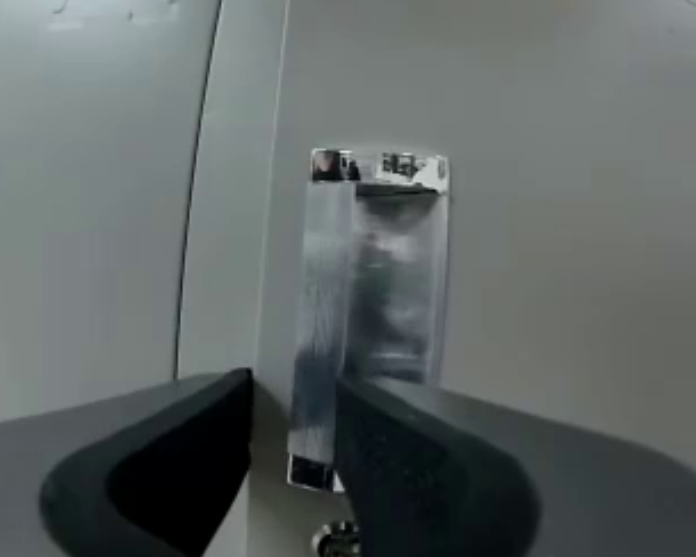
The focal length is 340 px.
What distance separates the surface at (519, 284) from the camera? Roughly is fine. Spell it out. one hundred twenty-one millimetres
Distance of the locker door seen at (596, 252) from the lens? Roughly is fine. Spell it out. one hundred twenty-two millimetres
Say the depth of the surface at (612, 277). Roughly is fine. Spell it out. one hundred twenty-four millimetres
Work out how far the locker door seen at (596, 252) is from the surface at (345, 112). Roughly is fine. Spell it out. one hundred nine millimetres
